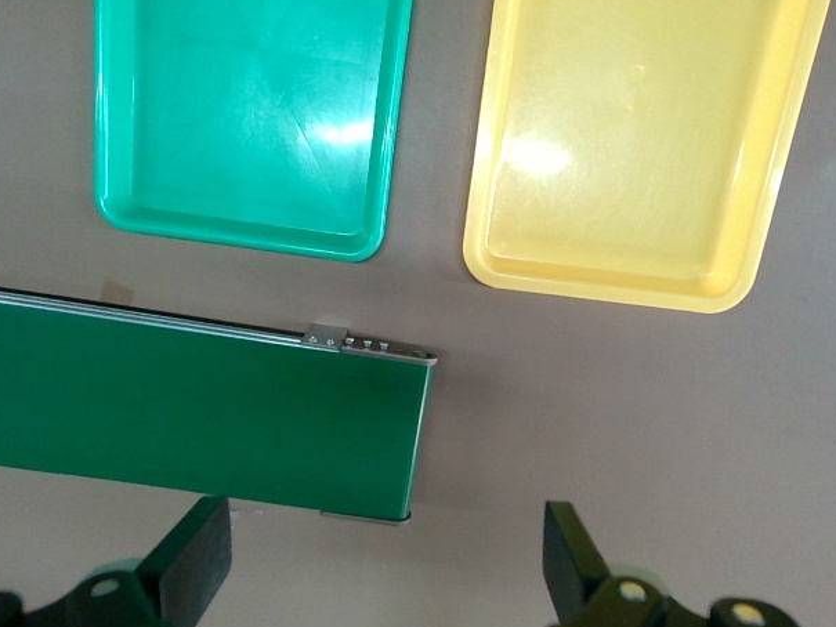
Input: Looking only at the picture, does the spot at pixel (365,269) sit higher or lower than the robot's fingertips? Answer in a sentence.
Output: The spot at pixel (365,269) is higher in the picture.
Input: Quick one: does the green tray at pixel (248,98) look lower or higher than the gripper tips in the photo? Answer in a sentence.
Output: The green tray at pixel (248,98) is higher in the photo.
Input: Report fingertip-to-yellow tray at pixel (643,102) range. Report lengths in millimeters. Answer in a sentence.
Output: The yellow tray at pixel (643,102) is 440 mm away.
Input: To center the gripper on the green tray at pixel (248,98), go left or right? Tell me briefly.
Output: My answer: left.
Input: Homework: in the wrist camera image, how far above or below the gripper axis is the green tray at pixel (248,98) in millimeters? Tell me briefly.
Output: Around 216 mm up, I think.
